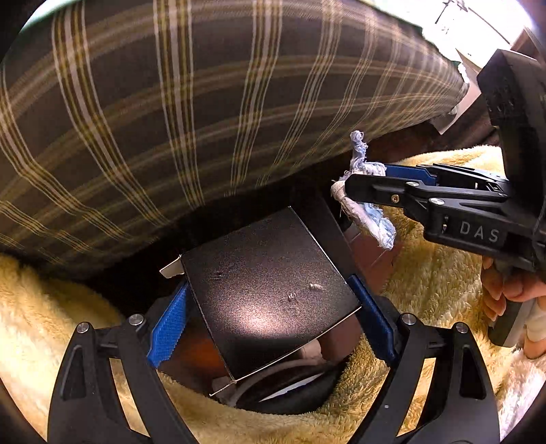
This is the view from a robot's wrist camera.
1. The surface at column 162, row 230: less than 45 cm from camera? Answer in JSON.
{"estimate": true}
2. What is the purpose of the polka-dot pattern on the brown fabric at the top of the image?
The fabric is plaid, not polka-dotted.
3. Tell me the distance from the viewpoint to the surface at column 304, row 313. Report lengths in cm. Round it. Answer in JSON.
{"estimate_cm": 9}
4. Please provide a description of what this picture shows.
A gripper reaches toward a flat, dark, square object between plaid fabric and a fuzzy yellowish cloth, while a second black gripper at the right holds a twisted piece of cloth.
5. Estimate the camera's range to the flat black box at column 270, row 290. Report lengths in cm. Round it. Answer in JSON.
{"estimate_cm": 9}
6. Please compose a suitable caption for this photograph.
Two black grippers work among soft fabrics.
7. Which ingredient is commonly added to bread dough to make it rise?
Yeast.
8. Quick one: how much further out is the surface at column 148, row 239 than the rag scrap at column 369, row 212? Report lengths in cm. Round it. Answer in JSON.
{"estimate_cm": 8}
